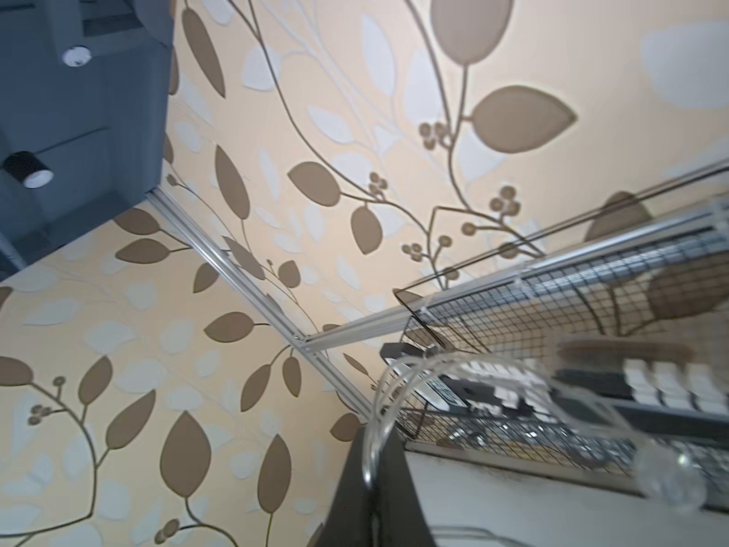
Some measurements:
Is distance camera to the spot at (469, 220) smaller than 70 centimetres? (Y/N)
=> Y
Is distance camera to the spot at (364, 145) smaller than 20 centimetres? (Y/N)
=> N
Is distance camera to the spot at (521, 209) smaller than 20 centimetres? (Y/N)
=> N
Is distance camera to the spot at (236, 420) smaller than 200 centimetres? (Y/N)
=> Y
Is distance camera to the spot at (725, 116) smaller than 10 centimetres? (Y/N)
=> N
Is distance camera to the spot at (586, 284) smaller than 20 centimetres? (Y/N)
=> N
